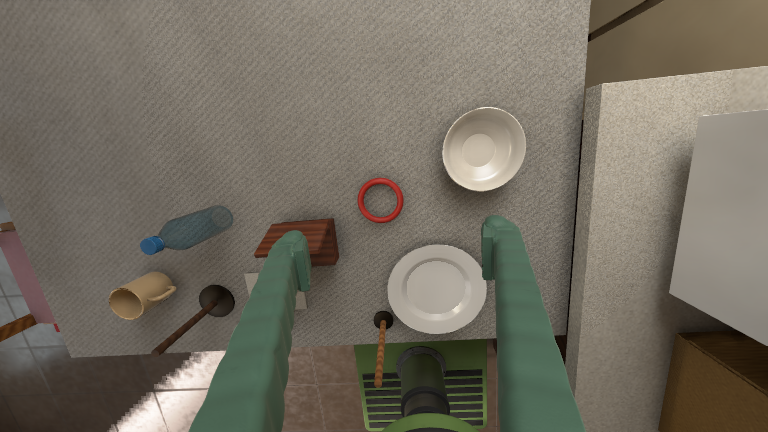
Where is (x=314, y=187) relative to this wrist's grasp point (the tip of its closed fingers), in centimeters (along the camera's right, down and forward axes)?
(-18.4, -9.7, 46.2)

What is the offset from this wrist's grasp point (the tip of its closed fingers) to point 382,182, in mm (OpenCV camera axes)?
(-12, -106, 435)

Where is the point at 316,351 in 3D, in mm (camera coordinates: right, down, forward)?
(-423, 850, 1725)

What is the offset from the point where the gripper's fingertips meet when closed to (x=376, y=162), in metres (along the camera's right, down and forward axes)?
(-0.026, -0.156, 0.439)

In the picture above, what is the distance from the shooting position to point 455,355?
3.540ft

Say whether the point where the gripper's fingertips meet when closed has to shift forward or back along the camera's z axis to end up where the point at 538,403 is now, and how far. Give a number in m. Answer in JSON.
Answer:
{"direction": "back", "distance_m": 0.165}

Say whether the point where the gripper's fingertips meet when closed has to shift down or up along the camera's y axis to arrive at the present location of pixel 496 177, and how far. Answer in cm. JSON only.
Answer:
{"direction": "up", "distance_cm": 11.5}

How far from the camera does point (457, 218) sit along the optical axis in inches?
27.38

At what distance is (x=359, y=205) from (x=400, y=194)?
105 mm

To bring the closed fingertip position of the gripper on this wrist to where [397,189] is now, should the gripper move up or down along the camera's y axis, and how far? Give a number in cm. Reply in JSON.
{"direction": "up", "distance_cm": 8.9}

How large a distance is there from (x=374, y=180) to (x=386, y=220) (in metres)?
0.104

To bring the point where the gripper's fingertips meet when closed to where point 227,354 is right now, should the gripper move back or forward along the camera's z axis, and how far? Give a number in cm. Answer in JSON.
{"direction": "back", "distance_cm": 13.5}

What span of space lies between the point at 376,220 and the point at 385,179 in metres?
0.105

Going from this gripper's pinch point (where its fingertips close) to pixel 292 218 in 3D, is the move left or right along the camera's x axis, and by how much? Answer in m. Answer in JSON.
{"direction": "left", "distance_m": 0.247}

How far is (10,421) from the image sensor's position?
2012mm

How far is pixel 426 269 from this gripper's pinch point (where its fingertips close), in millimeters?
520

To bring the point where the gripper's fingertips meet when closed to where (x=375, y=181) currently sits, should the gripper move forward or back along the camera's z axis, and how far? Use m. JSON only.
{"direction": "forward", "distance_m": 0.435}

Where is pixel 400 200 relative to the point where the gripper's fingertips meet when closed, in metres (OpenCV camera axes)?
(0.032, -0.063, 0.443)

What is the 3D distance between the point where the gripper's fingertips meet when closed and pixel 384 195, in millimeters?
465

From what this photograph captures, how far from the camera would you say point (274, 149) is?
0.676 metres
